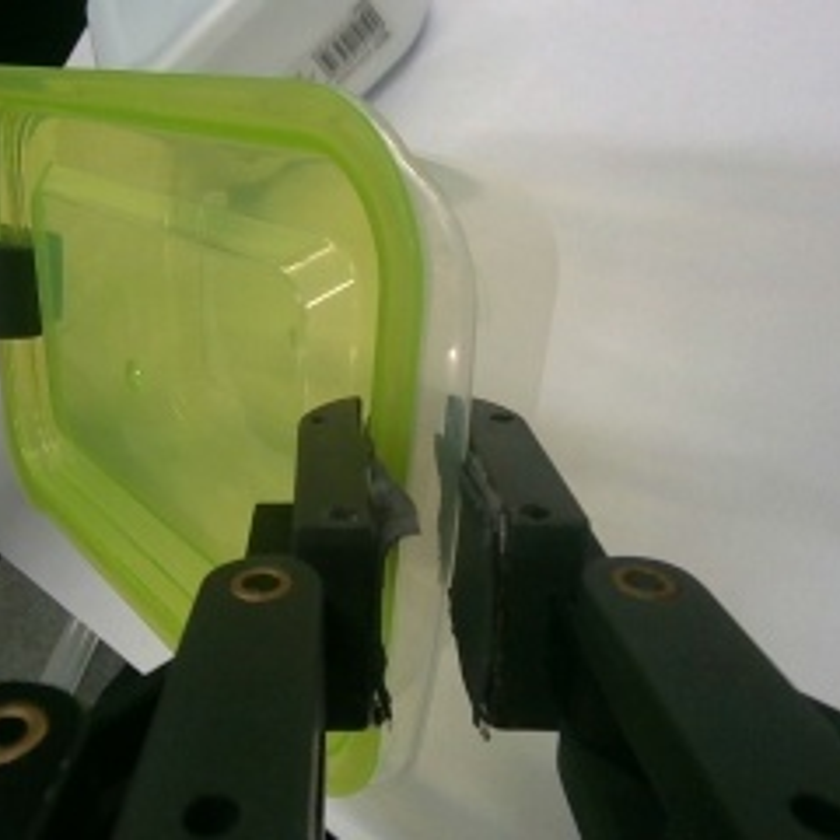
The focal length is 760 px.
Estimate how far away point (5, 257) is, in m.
0.185
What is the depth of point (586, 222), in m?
0.199
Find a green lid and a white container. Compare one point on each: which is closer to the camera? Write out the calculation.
Green lid: pixel (201, 194), depth ≈ 16.7 cm
White container: pixel (330, 43), depth ≈ 25.4 cm
Depths: 16.7 < 25.4
Closer: green lid
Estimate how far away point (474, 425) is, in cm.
9.7
